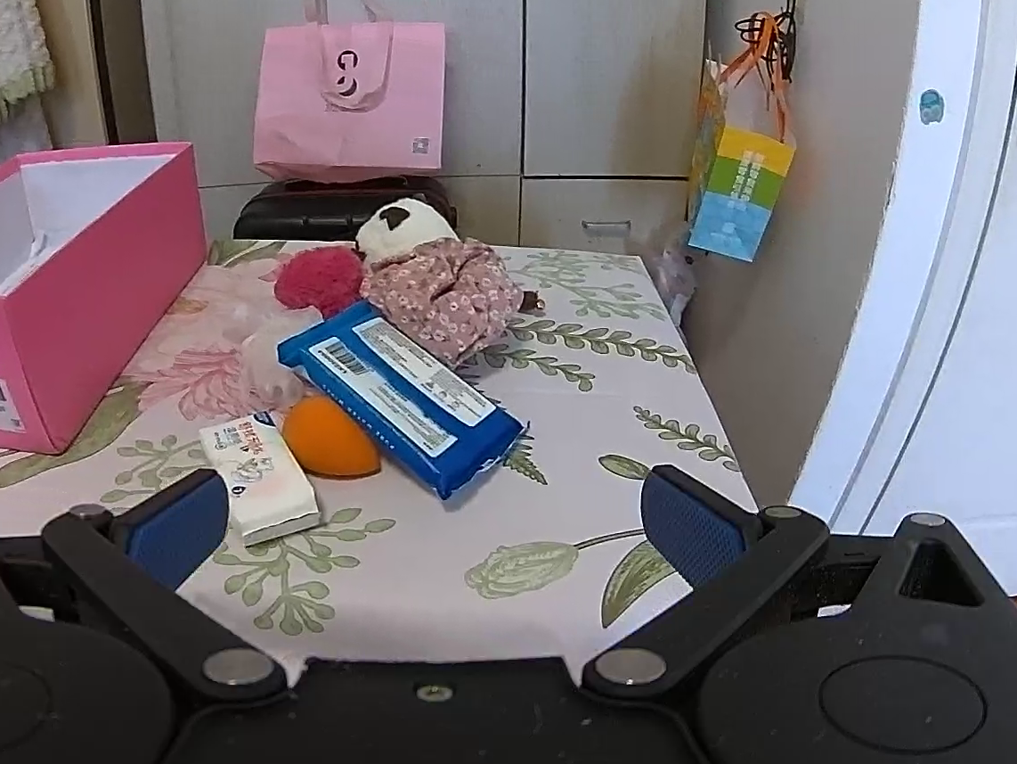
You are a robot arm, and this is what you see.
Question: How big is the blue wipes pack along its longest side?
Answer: It measures roughly 12.6 cm.

